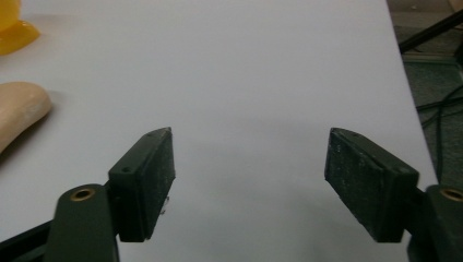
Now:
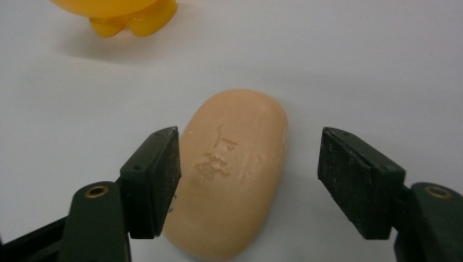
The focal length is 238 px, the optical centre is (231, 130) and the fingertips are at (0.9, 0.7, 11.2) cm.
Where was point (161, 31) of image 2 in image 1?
[18, 52]
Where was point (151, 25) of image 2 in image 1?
[10, 46]
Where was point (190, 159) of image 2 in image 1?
out of view
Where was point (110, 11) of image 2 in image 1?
out of view
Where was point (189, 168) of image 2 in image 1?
out of view
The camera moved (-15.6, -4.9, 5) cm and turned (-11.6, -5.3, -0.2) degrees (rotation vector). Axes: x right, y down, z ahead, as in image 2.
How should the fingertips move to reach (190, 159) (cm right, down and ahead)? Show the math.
In image 1: out of view, so can't triangulate
Estimated depth ≈ 12.0 cm
Right of the camera = (x - centre x) · depth / focal length = (190 - 231) · 12.0 / 238 = -2.1 cm
Down from the camera = (y - centre y) · depth / focal length = (159 - 130) · 12.0 / 238 = 1.5 cm
Offset = (right, down, depth) - fingertips = (-2.1, 1.5, 12.0) - (0.9, 0.7, 11.2) = (-3.0, 0.8, 0.8) cm
Between the fingers? maybe
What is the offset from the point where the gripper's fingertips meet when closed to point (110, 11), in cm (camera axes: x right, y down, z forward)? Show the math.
In image 1: out of view, so can't triangulate
Estimated depth ≈ 18.4 cm
Right of the camera = (x - centre x) · depth / focal length = (110 - 231) · 18.4 / 238 = -9.4 cm
Down from the camera = (y - centre y) · depth / focal length = (11 - 130) · 18.4 / 238 = -9.2 cm
Offset = (right, down, depth) - fingertips = (-9.4, -9.2, 18.4) - (0.9, 0.7, 11.2) = (-10.3, -9.9, 7.2) cm
Between the fingers? no
